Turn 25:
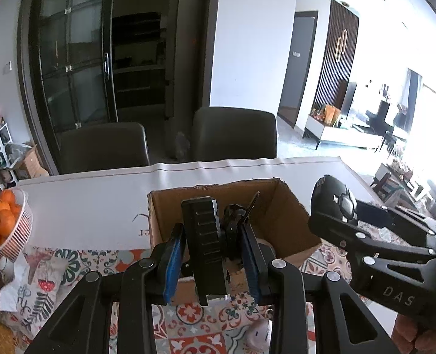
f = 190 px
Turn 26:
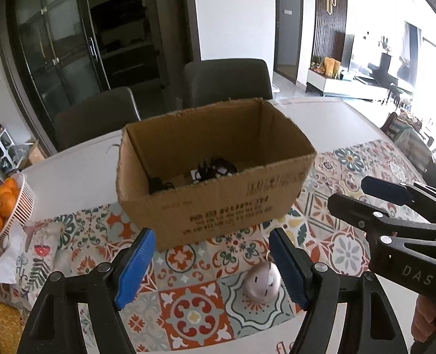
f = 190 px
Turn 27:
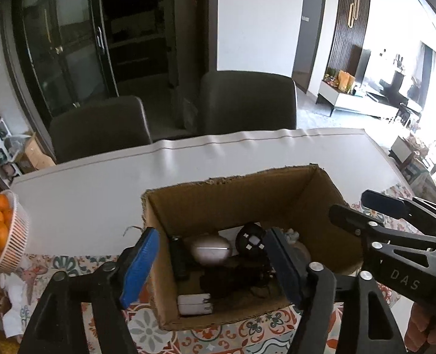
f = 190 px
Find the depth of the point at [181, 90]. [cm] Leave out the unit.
138.4
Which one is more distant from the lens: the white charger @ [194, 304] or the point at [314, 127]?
point at [314, 127]
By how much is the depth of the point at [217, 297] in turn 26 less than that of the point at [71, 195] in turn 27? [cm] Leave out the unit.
13.2
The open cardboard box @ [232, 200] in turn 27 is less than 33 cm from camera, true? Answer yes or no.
yes
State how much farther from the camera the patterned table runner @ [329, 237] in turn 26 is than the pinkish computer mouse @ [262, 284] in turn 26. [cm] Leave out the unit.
6.3
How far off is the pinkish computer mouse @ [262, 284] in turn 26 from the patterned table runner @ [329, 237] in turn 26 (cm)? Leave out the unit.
15.8
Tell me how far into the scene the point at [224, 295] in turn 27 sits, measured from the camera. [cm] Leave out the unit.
23.8
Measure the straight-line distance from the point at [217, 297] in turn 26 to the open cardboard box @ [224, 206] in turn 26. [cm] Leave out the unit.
14.0
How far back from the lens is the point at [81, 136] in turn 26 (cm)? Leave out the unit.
53.3
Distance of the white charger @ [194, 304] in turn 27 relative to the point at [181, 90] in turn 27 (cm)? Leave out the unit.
149.4
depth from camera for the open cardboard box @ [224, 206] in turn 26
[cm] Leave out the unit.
21.6
